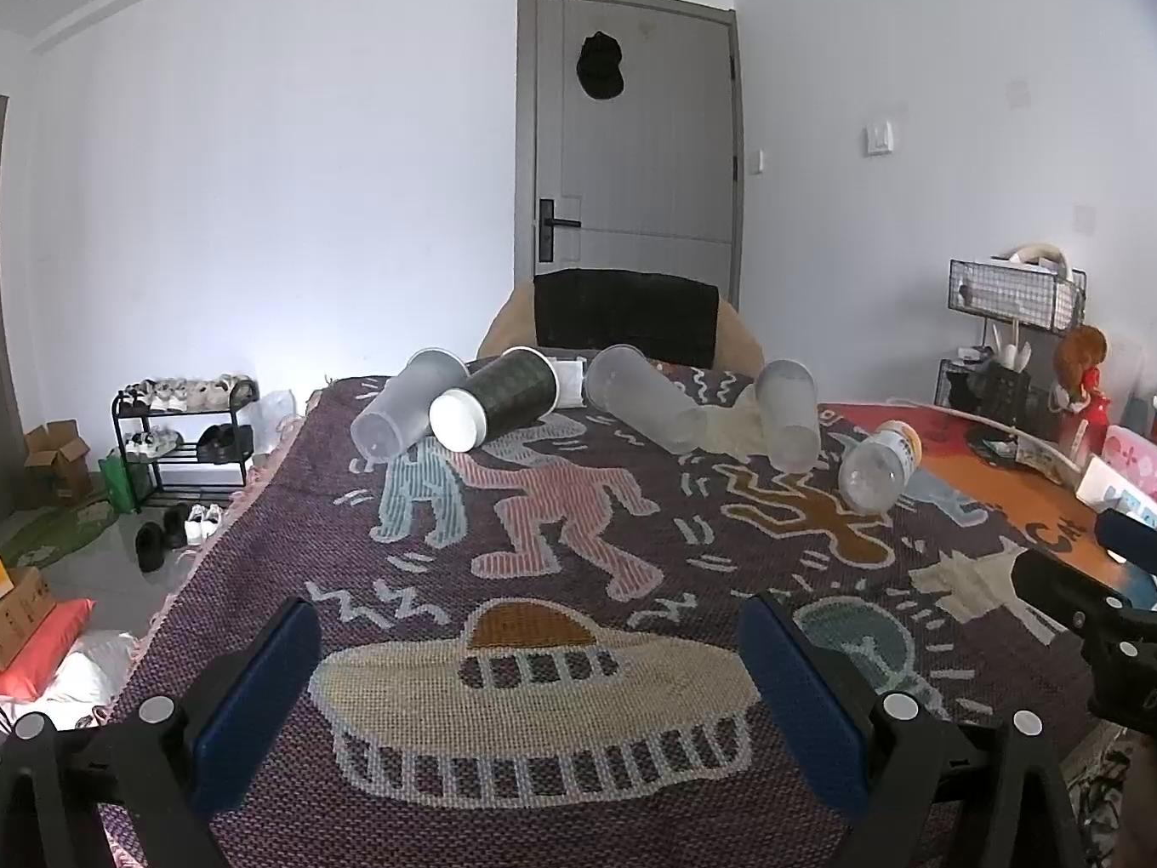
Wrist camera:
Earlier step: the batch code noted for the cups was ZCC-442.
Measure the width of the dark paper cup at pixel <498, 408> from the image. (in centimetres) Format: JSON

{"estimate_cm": 7.1}

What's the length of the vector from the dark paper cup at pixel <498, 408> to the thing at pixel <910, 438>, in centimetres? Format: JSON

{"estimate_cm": 41.9}

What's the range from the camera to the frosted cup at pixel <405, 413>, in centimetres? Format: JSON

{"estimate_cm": 49.7}

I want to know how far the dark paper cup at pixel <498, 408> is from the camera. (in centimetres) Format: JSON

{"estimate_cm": 52.1}

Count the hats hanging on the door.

There is one hat hanging on the door.

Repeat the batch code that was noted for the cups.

ZCC-442

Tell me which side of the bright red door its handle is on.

The door is grey; its handle is on the left.

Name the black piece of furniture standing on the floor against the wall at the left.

A shoe rack

